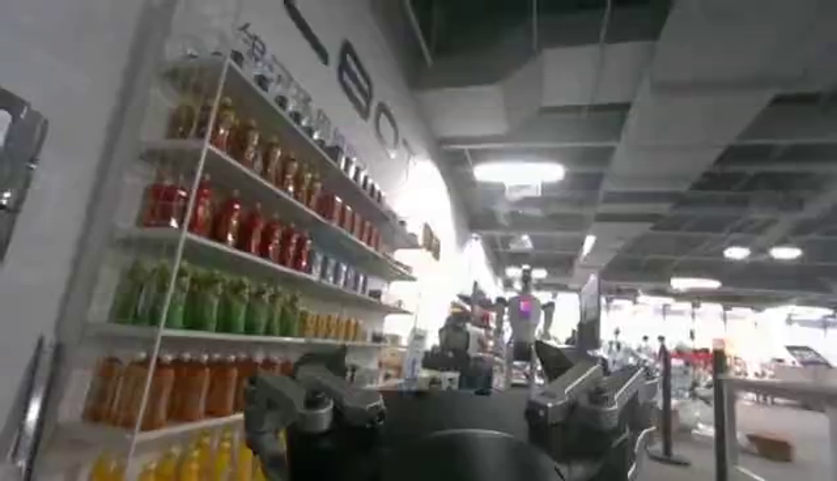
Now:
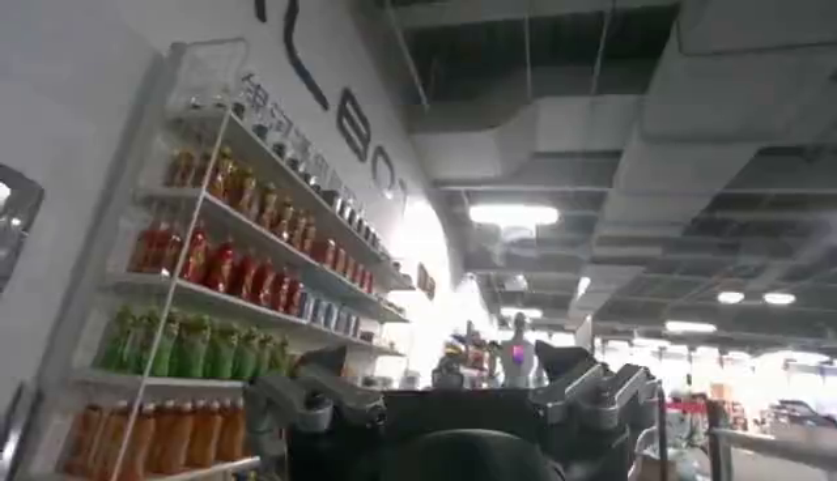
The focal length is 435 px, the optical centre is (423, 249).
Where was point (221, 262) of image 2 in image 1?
[229, 216]
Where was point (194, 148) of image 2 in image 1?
[194, 100]
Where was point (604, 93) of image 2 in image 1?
[614, 41]
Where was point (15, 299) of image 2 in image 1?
[27, 254]
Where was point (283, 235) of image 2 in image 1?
[289, 190]
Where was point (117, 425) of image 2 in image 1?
[137, 375]
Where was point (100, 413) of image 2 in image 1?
[119, 364]
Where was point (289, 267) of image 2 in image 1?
[297, 223]
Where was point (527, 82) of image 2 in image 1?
[533, 32]
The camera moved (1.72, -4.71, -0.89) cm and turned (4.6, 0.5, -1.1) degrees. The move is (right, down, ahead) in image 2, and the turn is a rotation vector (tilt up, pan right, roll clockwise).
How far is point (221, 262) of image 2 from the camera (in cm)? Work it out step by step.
Match in image 1: (229, 216)
Lens distortion: small
With the camera's turn undone = (229, 216) rotated by (-4.6, -0.5, 1.1) degrees = (225, 247)
Disparity in y = 247 - 262 = -15 px
Pixels from centre = 247 - 249 = -2 px
Depth = (focal length * move down - pixels from centre * move ahead) / disparity = (435 * (-4.71) - (-2) * (-0.89)) / (-15) = (-2048.85 - 1.78) / (-15) = -2050.63 / (-15) = 136.7 cm
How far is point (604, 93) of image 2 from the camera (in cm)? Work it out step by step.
Match in image 1: (614, 41)
Lens distortion: small
With the camera's turn undone = (614, 41) rotated by (-4.6, -0.5, 1.1) degrees = (607, 87)
Disparity in y = 87 - 93 = -6 px, too small to triangulate
Depth by eye ~ 313.8 cm
